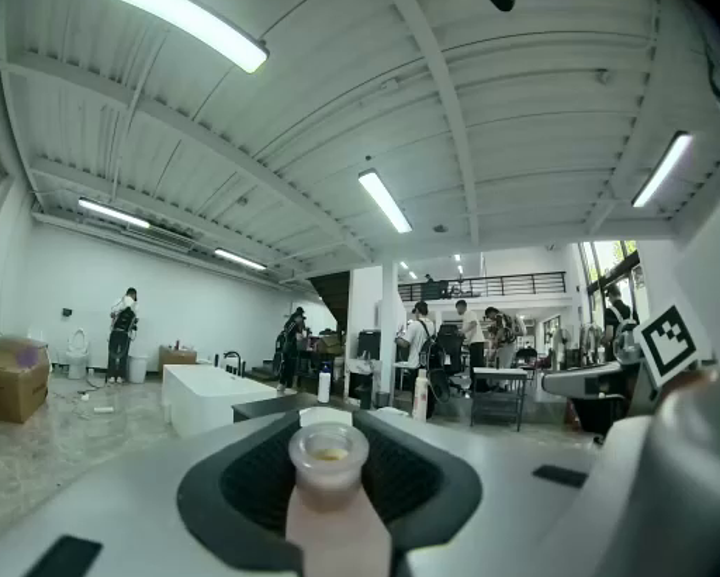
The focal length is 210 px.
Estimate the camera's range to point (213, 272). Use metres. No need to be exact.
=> 4.61 metres from the camera.
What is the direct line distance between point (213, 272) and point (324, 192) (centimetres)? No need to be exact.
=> Around 382 centimetres.
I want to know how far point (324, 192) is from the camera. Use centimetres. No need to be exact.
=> Point (324, 192) sits about 276 centimetres away.
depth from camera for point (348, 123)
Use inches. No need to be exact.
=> Somewhere near 70 inches.
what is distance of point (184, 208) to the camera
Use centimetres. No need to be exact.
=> About 279 centimetres from the camera.
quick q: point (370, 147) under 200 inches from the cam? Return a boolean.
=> True
